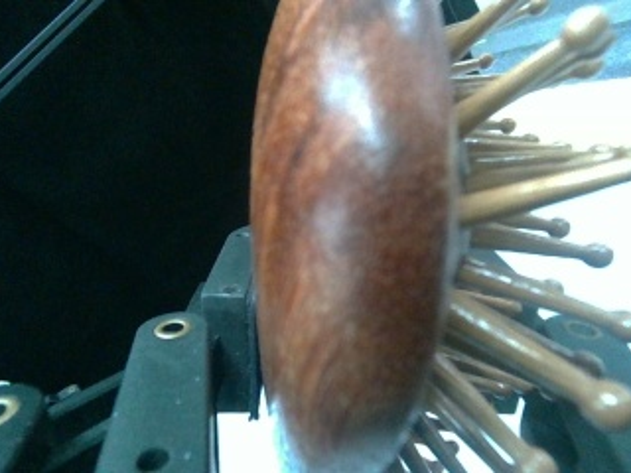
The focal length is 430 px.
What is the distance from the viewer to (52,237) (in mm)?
1086

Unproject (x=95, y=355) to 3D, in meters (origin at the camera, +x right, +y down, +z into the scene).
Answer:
(-0.629, 0.342, 1.212)

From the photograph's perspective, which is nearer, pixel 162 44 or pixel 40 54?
pixel 40 54

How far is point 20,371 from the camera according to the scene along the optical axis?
3.597 feet

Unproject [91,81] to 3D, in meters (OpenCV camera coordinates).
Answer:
(-0.541, -0.374, 1.021)

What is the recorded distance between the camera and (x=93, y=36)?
3.255 feet

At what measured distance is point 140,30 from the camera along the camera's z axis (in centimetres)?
105.9

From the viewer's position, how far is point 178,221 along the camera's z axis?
1260mm

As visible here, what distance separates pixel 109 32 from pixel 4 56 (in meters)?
0.231

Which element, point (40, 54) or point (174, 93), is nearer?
point (40, 54)

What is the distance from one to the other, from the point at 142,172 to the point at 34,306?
44.3 cm

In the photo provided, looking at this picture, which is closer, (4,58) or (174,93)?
(4,58)

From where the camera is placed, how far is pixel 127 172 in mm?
1133

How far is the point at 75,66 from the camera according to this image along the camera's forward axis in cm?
98.8

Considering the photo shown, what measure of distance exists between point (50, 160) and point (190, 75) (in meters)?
0.417

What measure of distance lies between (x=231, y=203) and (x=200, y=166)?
0.158 meters

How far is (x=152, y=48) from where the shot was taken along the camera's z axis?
3.560 feet

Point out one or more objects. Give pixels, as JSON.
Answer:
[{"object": "wooden bristles", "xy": [533, 247]}]
